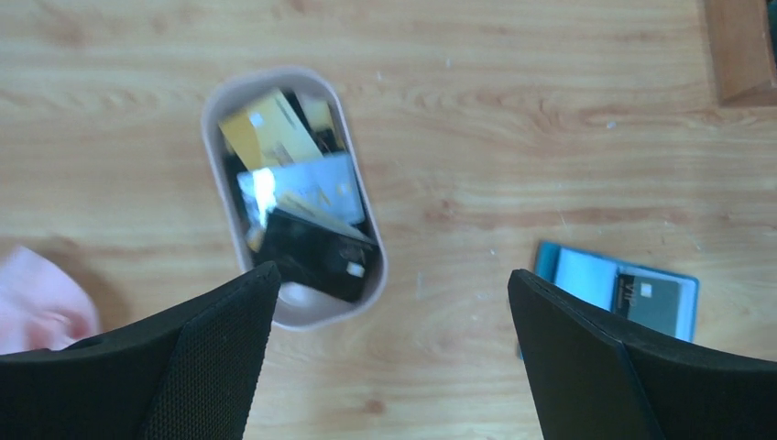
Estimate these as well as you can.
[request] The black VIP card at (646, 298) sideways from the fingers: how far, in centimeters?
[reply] right by 21.8 cm
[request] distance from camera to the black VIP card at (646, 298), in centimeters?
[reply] 34.3 cm
